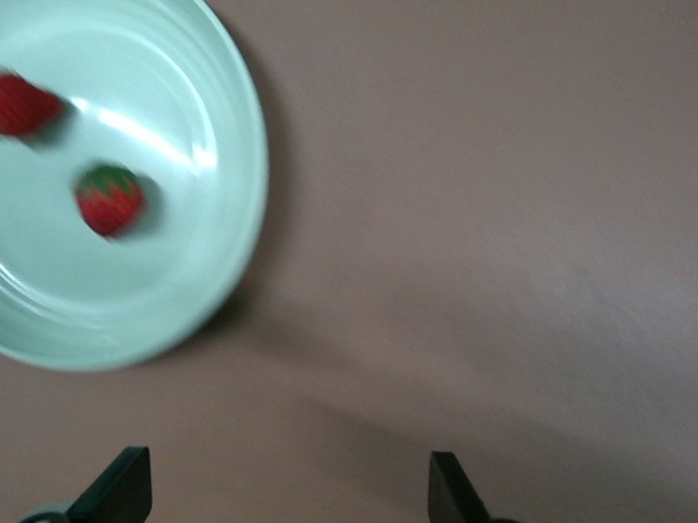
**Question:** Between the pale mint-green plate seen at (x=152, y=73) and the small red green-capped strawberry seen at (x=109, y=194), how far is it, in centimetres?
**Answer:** 6.5 centimetres

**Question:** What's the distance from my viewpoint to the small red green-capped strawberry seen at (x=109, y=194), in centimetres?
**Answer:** 21.6 centimetres

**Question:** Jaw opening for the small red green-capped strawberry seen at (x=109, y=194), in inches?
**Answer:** 1.2 inches

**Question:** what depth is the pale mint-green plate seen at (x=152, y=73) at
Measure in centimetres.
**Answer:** 23.0 centimetres

